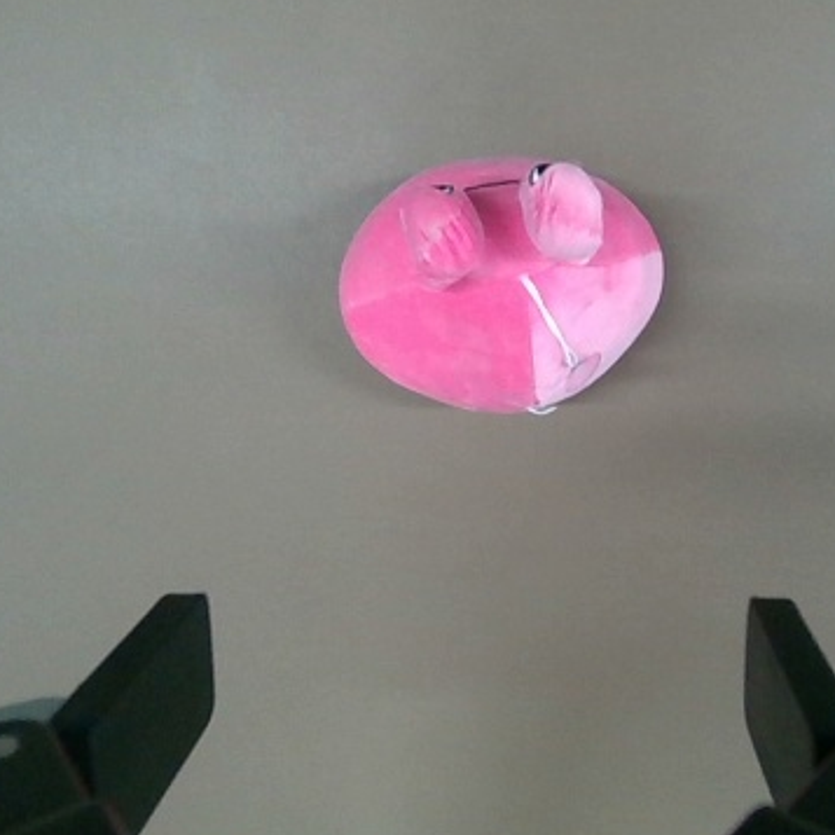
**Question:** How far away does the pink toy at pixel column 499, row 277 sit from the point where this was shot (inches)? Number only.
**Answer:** 18.5

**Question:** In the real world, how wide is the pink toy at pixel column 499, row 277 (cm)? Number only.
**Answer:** 18.6

